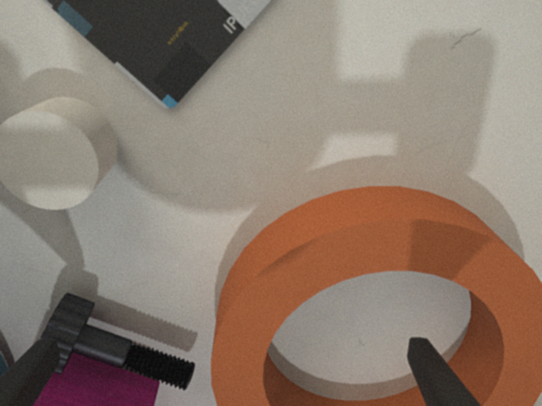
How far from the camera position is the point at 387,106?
133mm

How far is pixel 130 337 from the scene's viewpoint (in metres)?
0.17

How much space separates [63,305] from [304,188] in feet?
0.28

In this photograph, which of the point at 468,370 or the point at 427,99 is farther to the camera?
the point at 468,370

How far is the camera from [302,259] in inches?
4.94

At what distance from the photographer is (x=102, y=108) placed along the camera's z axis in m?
0.13

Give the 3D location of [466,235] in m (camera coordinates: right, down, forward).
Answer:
(0.053, 0.009, 0.124)

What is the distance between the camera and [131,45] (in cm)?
12.3

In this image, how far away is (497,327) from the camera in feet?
0.46

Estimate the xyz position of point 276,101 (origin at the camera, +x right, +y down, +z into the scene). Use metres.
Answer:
(0.002, -0.029, 0.132)

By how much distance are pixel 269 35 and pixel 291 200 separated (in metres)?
0.05

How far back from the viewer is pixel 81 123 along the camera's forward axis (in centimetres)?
11.8

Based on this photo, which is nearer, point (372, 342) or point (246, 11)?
point (246, 11)

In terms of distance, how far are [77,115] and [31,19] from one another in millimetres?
29

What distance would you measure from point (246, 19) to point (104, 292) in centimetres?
10.1

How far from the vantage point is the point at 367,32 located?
4.91 inches

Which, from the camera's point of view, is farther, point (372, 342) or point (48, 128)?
point (372, 342)
